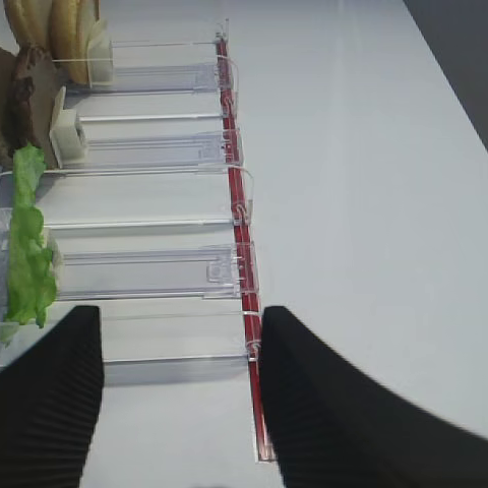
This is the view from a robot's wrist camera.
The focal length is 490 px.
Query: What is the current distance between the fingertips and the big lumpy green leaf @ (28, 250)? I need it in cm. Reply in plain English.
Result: I estimate 14.0 cm.
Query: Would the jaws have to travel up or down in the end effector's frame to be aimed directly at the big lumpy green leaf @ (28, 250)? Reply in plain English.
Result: You'd move down.
